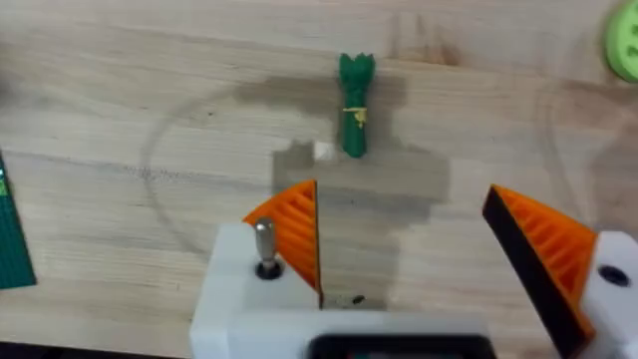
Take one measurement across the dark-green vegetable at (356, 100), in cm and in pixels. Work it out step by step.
Physical size ≈ 10.0 cm
Endpoints: (356, 55), (356, 158)
Size in the image = 158 − 55 = 103 px
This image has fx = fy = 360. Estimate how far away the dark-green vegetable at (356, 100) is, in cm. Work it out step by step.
Depth = focal length × physical size ÷ size in the image = 360 × 10.0 ÷ 103 = 35.0 cm
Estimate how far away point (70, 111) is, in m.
0.38
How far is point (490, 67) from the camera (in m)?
0.37
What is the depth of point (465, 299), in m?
0.41
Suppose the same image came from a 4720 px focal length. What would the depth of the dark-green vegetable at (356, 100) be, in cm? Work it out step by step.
Depth = focal length × physical size ÷ size in the image = 4720 × 10.0 ÷ 103 = 458.3 cm
